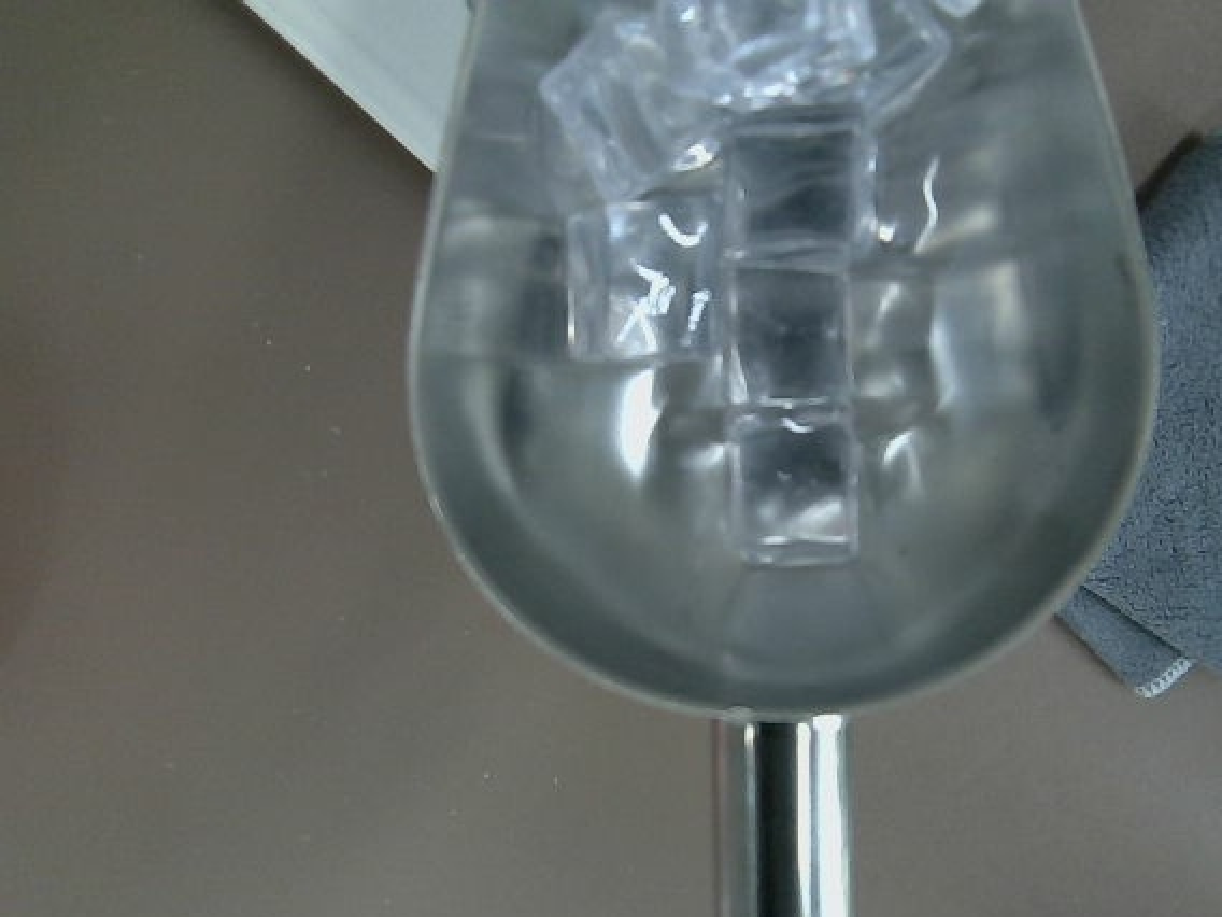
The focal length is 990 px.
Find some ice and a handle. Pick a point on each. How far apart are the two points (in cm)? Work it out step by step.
Ice: at (797, 489), depth ≈ 9.4 cm
Handle: at (782, 773), depth ≈ 8.5 cm
Difference across the image ≈ 2.5 cm
Depth difference = 9.4 - 8.5 = 0.9 cm
Straight-line distance = √(difference across the image² + depth difference²) = √(2.5² + 0.9²) = 2.7 cm
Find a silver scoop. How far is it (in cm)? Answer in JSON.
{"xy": [758, 560], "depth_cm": 9.5}
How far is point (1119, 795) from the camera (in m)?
0.336
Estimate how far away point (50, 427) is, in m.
0.305
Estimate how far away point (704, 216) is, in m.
0.100
